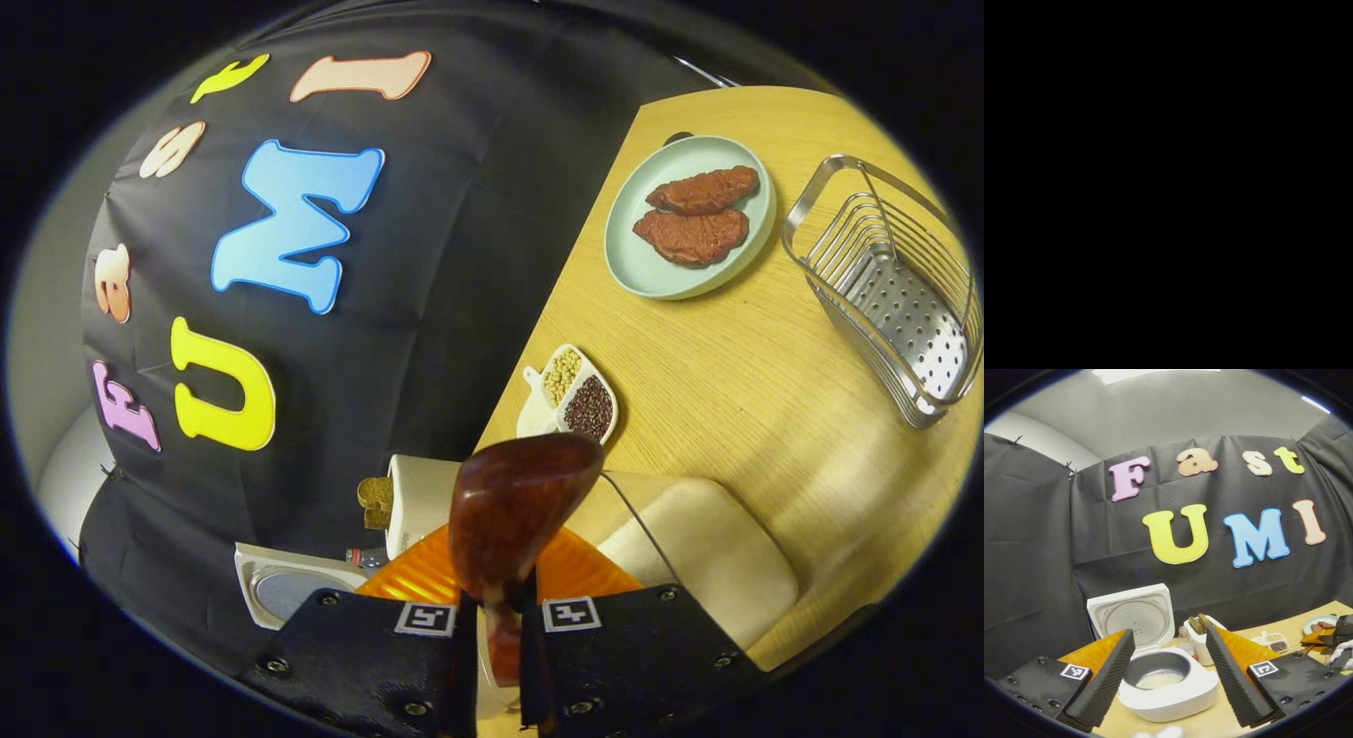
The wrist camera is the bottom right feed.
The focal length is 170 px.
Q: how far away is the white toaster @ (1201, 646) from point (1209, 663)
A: 12.1 centimeters.
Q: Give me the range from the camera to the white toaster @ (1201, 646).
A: 51.5 centimeters.
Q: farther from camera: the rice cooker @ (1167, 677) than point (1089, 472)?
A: No.
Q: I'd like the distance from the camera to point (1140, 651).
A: 50.1 centimeters.
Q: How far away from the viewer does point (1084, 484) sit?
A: 104.5 centimeters.
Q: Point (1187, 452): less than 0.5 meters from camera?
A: No.
